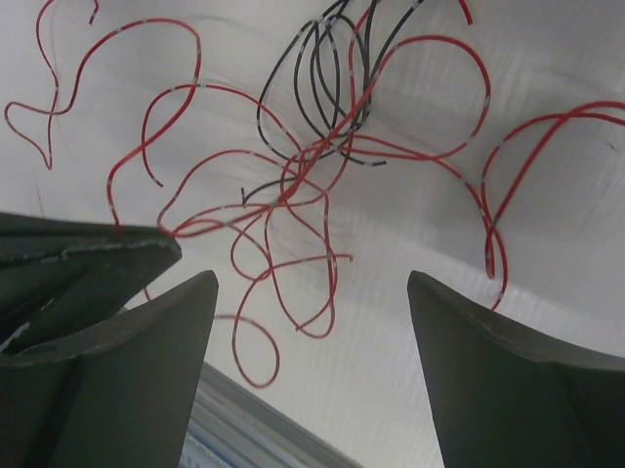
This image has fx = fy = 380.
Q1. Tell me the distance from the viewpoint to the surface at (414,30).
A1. 13.8 cm

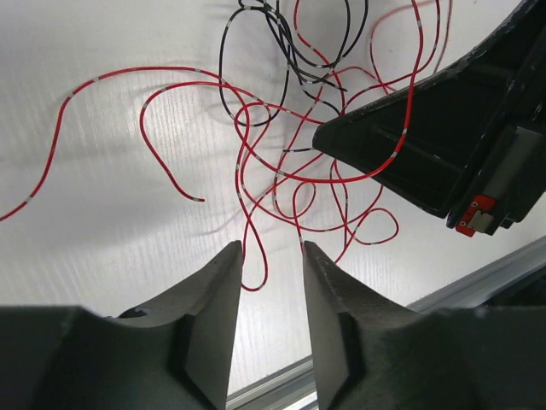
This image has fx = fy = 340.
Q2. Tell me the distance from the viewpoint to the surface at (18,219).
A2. 15.6 cm

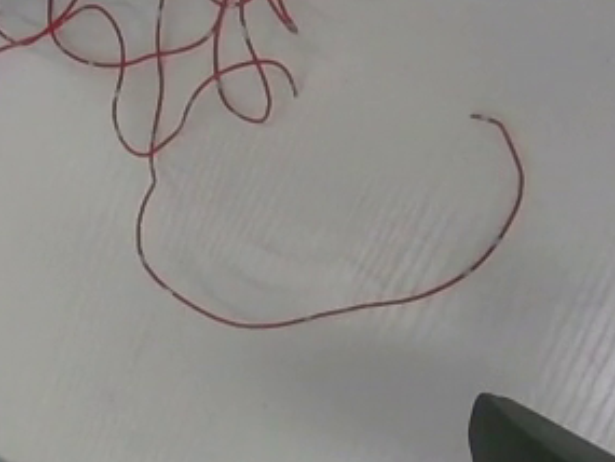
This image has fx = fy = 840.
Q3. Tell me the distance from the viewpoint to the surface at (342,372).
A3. 31.5 cm

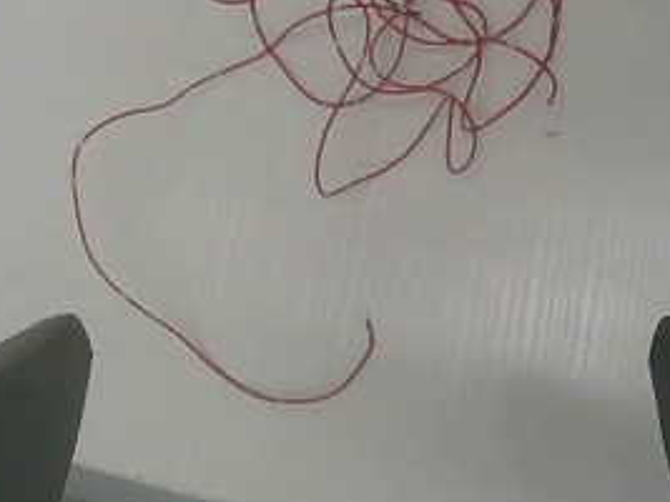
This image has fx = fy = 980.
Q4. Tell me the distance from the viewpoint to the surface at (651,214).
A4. 34.2 cm

